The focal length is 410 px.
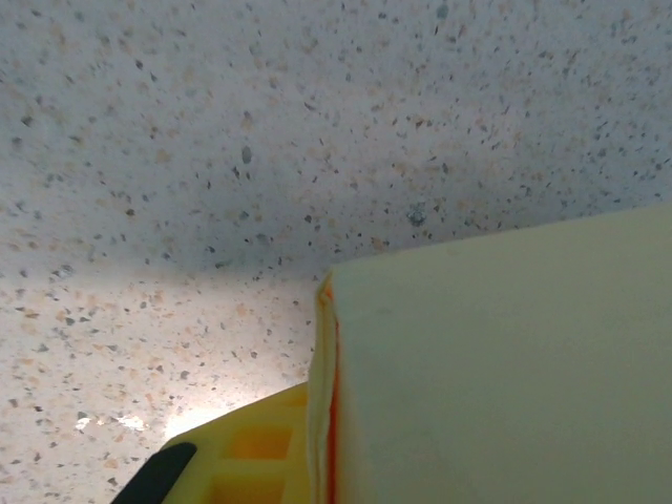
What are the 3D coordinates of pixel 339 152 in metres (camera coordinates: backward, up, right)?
(-0.141, 0.034, 0.001)

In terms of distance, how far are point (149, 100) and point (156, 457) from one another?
4.22 inches

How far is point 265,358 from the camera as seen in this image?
145 millimetres

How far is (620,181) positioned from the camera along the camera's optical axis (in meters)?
0.167

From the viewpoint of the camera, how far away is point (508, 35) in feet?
0.488

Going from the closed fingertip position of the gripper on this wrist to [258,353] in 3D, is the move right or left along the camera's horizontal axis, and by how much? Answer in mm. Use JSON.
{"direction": "left", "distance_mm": 29}

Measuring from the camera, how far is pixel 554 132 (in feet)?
0.518

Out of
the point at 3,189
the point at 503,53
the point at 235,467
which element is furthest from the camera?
the point at 503,53

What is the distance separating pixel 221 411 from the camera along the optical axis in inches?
5.67

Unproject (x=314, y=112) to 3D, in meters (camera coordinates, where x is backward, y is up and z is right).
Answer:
(-0.138, 0.047, -0.007)

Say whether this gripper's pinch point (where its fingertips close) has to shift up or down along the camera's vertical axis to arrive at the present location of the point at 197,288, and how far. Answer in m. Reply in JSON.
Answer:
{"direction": "up", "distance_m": 0.022}

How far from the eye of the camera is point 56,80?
0.397 feet

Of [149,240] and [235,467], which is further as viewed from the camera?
[149,240]

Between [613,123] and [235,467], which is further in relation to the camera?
[613,123]

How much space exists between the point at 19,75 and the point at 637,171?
22.5 centimetres

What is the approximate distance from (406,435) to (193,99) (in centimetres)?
11.6

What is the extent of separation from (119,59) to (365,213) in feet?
0.302

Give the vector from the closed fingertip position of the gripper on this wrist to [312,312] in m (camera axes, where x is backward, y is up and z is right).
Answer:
(-0.053, 0.012, -0.010)

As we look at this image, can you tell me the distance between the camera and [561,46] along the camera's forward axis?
0.505 feet

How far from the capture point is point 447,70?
0.146 metres

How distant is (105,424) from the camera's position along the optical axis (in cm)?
13.6

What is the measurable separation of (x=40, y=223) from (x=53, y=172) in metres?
0.016

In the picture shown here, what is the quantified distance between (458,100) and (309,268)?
0.267 feet

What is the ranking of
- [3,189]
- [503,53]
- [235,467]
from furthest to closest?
[503,53] > [3,189] > [235,467]

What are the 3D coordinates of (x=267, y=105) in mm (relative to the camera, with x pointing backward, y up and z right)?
(-134, 48, -23)

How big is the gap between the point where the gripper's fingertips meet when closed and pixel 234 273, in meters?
0.064

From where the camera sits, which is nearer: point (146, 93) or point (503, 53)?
point (146, 93)
